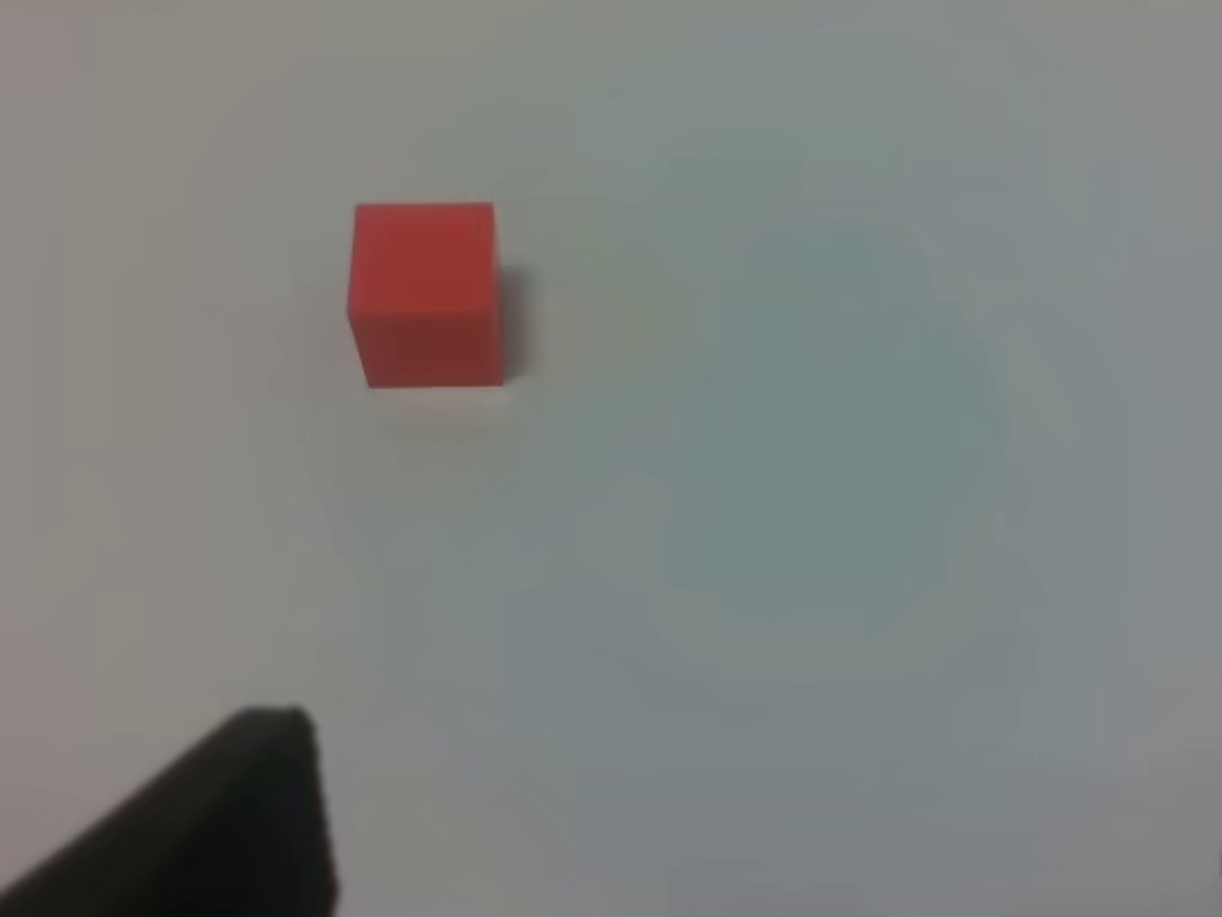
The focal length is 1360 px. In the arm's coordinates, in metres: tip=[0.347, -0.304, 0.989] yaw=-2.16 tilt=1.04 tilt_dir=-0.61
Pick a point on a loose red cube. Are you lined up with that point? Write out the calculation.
Loose red cube: at (423, 295)
Where the gripper would land if lowered straight down: below the picture
Error right in the picture ≈ -0.073 m
Error up in the picture ≈ 0.211 m
Picture right, in the arm's axes = (cos(yaw), sin(yaw)) = (cos(-2.16), sin(-2.16)) = (-0.556, -0.831)
Picture up, in the arm's axes = (-sin(yaw), cos(yaw)) = (0.831, -0.556)
Move = error right * picture right + error up * picture up = -0.073 * (-0.556, -0.831) + 0.211 * (0.831, -0.556) = (0.216, -0.057) m
Target = tip + move = (0.347, -0.304) + (0.216, -0.057) = (0.563, -0.361) m
Length of the move = sqrt(0.216^2 + (-0.057)^2) = 0.223 m
Lined up (within 0.02 m)? 0.223 >= 0.02, so no
